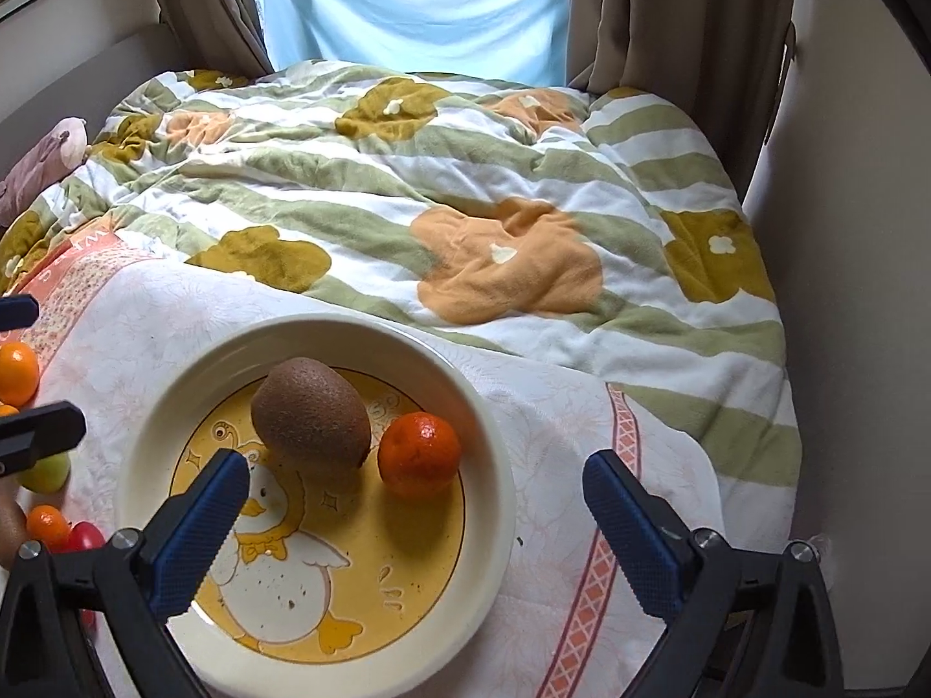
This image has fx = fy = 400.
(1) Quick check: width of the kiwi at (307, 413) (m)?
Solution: about 0.059 metres
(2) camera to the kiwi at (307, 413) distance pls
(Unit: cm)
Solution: about 16.7 centimetres
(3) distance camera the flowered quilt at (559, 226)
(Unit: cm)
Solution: about 52.9 centimetres
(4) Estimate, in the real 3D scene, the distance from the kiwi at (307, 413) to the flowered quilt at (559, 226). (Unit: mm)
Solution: about 484 millimetres
